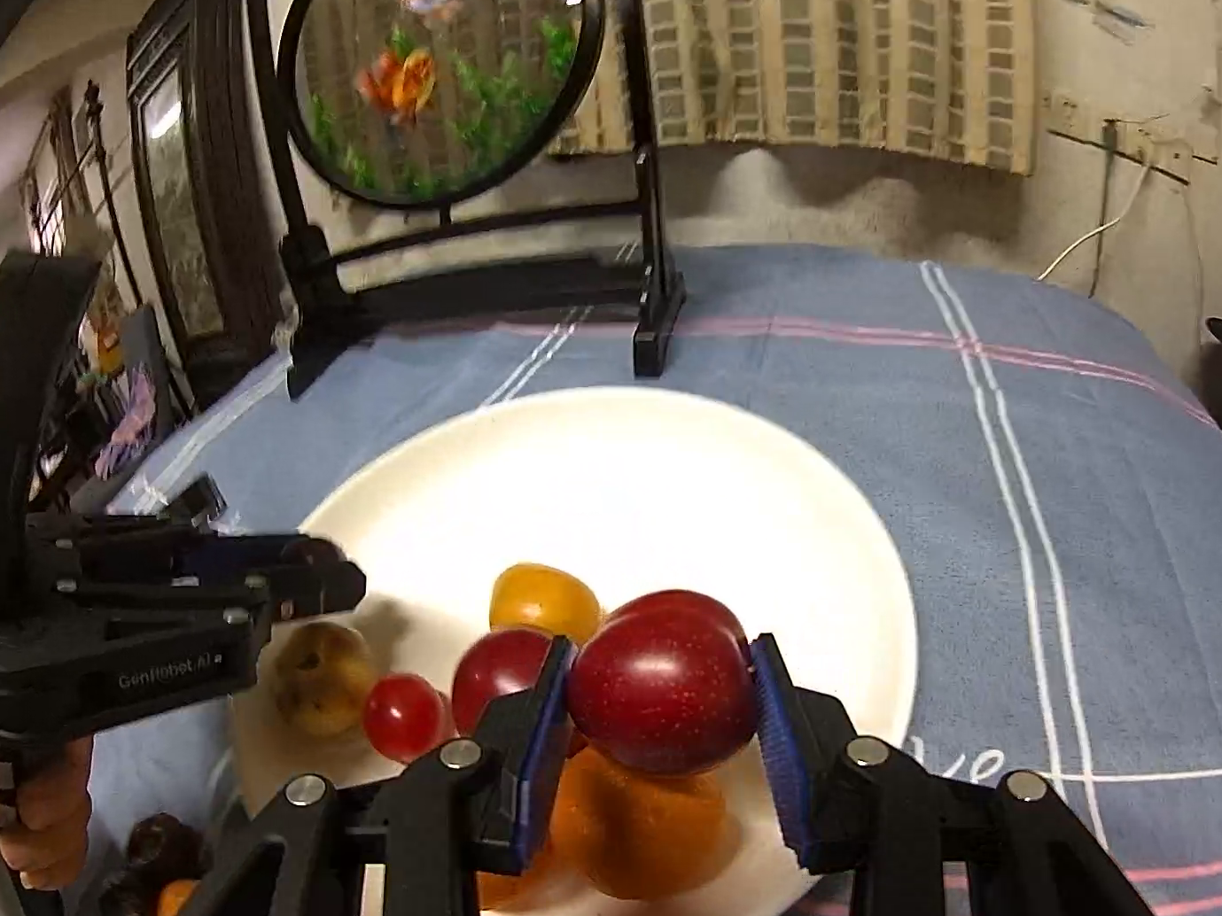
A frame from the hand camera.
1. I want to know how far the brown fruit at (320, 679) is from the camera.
15.4 cm
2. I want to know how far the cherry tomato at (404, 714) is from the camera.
15.0 cm
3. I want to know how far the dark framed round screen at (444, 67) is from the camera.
27.7 cm
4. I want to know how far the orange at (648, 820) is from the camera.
11.2 cm
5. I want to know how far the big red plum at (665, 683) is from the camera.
9.1 cm
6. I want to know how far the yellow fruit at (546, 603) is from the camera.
16.7 cm
